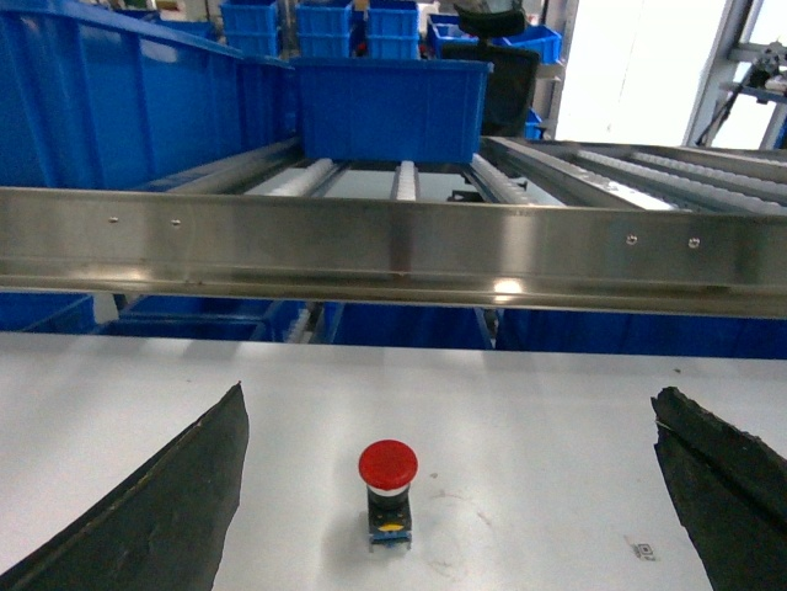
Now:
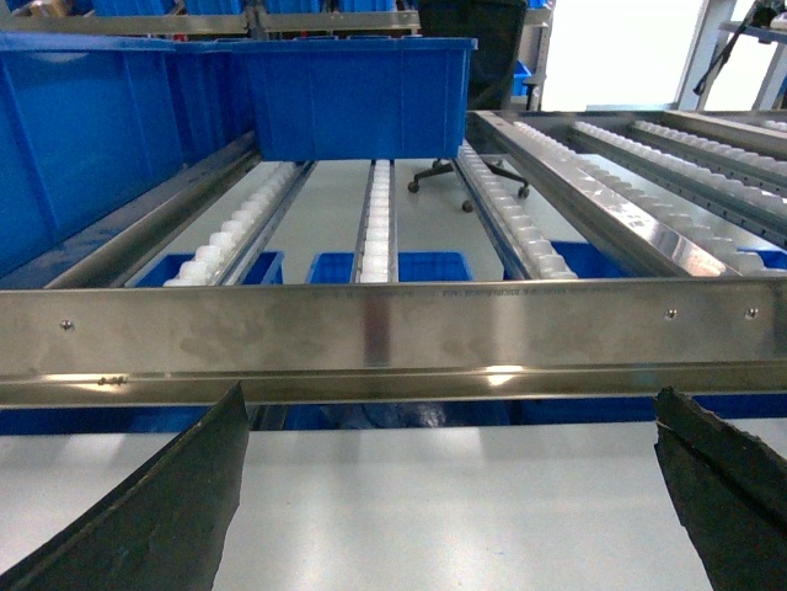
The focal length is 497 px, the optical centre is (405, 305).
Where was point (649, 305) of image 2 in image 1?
[614, 229]
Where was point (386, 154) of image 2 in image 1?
[411, 155]
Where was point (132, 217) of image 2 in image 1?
[211, 172]
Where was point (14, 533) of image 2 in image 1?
[111, 394]
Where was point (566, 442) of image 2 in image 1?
[552, 362]
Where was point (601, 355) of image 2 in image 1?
[578, 270]
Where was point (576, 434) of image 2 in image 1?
[561, 357]
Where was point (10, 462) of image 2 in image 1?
[103, 353]
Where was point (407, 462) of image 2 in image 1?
[422, 368]
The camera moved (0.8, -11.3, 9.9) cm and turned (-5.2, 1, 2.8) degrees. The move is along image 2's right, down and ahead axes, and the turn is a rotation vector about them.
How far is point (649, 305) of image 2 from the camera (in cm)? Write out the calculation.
Same point in image 1: (614, 229)
Lens distortion: small
Corrected for the turn = (614, 229) rotated by (5.2, -1, -2.8) degrees = (603, 173)
Disparity in y = 173 - 305 = -132 px
Pixels from centre = 173 - 305 = -132 px
Depth = (focal length * move down - pixels from centre * move ahead) / disparity = (497 * (-11.3) - (-132) * 9.9) / (-132) = (-5616.1 - (-1306.8)) / (-132) = -4309.3 / (-132) = 32.6 cm
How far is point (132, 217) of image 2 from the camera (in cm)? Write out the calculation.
Same point in image 1: (211, 172)
Lens distortion: small
Corrected for the turn = (211, 172) rotated by (5.2, -1, -2.8) degrees = (188, 132)
Disparity in y = 132 - 217 = -85 px
Pixels from centre = 132 - 305 = -173 px
Depth = (focal length * move down - pixels from centre * move ahead) / disparity = (497 * (-11.3) - (-173) * 9.9) / (-85) = (-5616.1 - (-1712.7)) / (-85) = -3903.4 / (-85) = 45.9 cm
